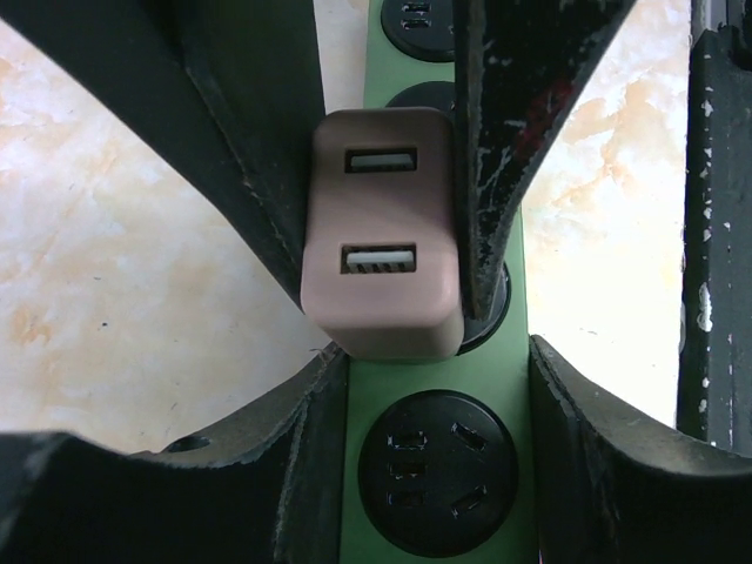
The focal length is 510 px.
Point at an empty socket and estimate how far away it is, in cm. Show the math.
Position in the image: (434, 470)
Edges: (357, 474), (517, 474)
Span in pixels = 517 - 357 = 160 px
Real span: about 3.6 cm
Distance from the camera = focal length * real span / span in pixels = 510 * 3.6 / 160 = 11.5 cm
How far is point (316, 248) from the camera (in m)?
0.083
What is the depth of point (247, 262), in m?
0.172
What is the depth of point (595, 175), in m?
0.200
